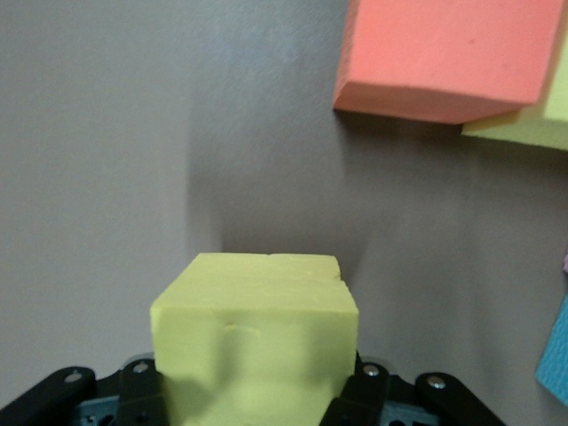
How far from the camera would you say the point at (153, 17) is? Maybe 16.4 centimetres.
Tell me which of the yellow block at (257, 336) and the point at (175, 25) sits nearer to the lens. The yellow block at (257, 336) is nearer the lens.
is the point at (114, 136) closer than 10 centimetres to the camera no
How distant is the point at (426, 324) from the yellow block at (257, 336)? The distance is about 11.8 centimetres.
What's the distance to the point at (262, 186) from the camera position? Estimated at 17.5 centimetres.
